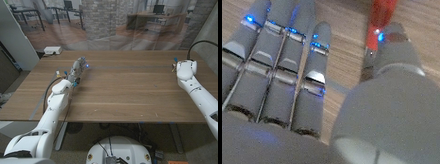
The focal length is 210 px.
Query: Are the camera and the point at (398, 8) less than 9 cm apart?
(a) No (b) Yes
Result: a
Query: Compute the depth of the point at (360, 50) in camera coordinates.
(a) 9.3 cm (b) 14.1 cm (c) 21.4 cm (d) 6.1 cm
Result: c
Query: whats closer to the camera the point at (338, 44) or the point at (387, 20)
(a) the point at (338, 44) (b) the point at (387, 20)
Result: b
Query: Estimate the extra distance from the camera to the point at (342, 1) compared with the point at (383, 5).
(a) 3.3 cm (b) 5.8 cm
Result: a
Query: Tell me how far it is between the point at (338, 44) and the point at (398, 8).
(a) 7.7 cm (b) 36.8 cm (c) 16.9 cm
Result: a
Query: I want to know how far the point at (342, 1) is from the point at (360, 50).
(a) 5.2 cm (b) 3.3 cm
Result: a
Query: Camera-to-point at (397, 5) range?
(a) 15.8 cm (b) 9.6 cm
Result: a
